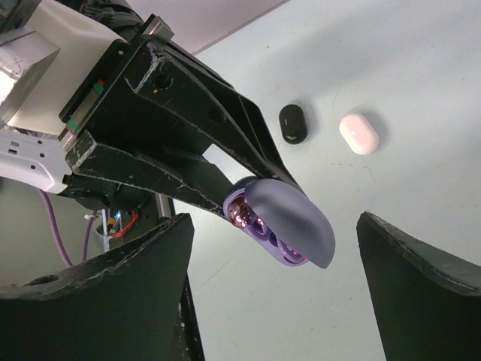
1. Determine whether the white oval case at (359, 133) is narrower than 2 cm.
No
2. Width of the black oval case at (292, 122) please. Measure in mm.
About 39 mm across.
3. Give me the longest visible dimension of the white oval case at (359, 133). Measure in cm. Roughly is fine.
I'd guess 7 cm.
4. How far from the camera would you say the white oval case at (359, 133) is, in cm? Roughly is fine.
About 44 cm from the camera.
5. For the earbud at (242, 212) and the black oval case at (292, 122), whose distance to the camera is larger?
The black oval case, by depth.
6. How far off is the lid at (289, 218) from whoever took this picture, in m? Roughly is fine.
It's roughly 0.16 m from the lens.
